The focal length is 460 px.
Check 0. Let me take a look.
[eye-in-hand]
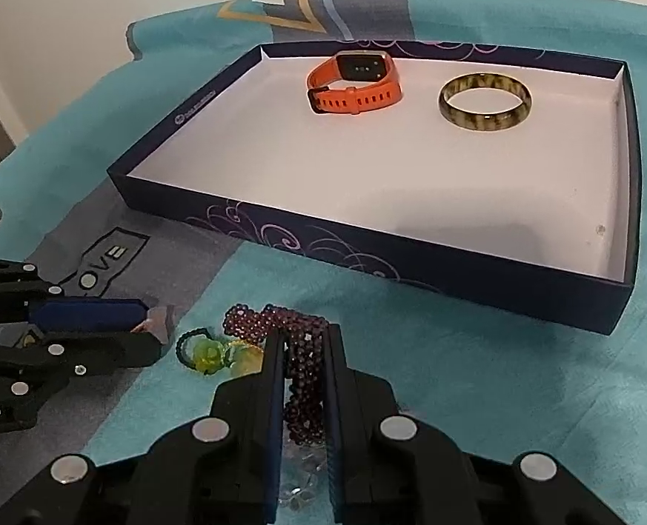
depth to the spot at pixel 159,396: 187 mm.
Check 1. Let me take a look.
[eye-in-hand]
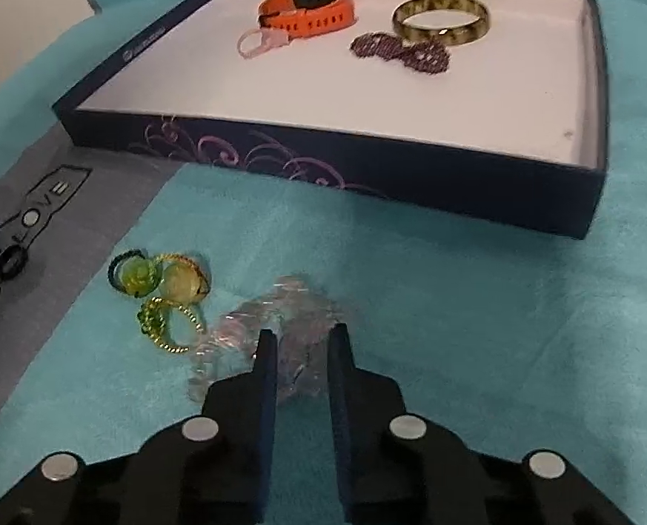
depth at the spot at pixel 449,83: 208 mm.
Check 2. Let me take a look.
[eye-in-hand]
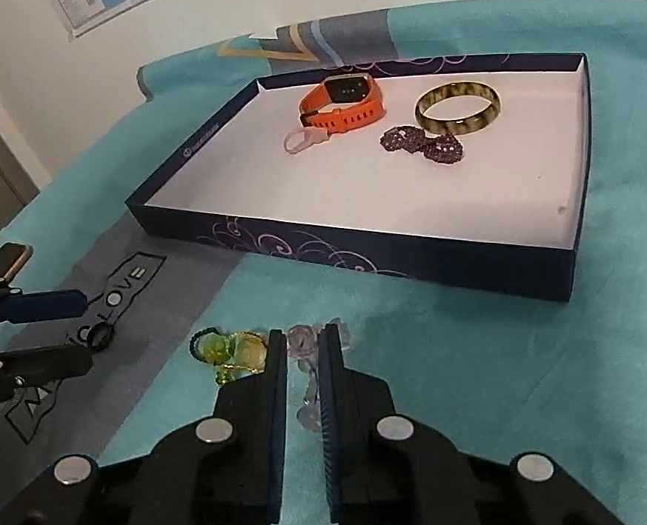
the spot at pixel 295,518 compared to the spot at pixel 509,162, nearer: The spot at pixel 295,518.
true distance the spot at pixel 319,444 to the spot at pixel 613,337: 127 mm.
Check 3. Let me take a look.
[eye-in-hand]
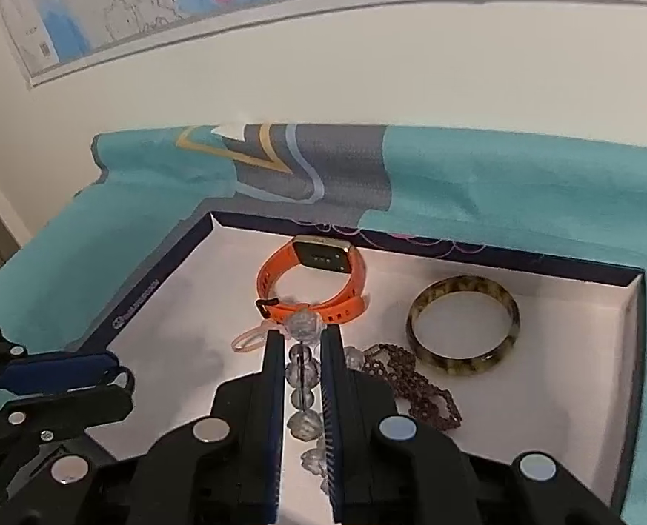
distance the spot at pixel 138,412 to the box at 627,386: 265 mm.
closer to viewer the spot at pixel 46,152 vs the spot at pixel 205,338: The spot at pixel 205,338.
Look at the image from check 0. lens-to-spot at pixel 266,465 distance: 77 mm.
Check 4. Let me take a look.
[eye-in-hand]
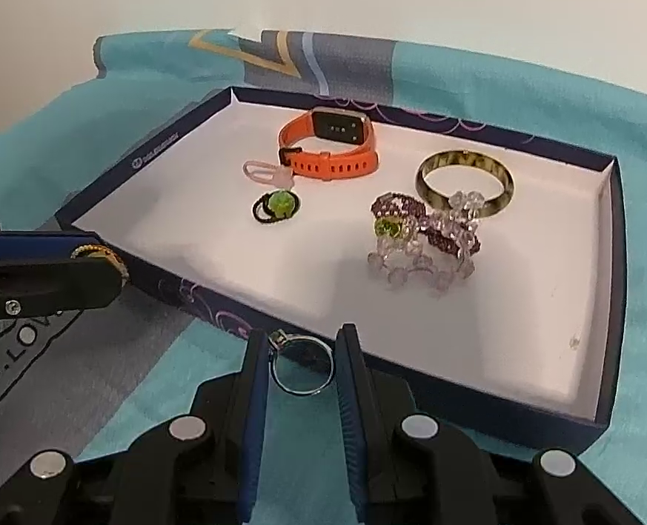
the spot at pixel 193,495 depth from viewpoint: 68 mm.
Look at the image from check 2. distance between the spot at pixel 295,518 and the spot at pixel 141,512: 114 mm.
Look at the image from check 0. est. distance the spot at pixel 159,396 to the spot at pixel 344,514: 141 mm.
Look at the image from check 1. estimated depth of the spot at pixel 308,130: 159 mm.
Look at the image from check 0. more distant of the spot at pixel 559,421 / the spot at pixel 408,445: The spot at pixel 559,421.
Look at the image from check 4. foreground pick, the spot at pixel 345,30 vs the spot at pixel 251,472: The spot at pixel 251,472.
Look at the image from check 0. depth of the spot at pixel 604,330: 152 mm.
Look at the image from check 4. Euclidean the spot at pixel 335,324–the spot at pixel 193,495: 144 mm.
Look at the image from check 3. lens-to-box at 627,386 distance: 169 mm.
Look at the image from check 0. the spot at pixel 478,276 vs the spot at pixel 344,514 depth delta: 96 mm.
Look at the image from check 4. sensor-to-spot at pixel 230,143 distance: 333 mm.
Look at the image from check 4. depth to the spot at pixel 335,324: 209 mm.
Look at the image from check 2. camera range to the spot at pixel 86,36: 664 mm.
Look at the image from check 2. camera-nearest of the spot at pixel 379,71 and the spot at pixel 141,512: The spot at pixel 141,512.
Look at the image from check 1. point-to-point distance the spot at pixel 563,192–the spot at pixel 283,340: 101 mm.
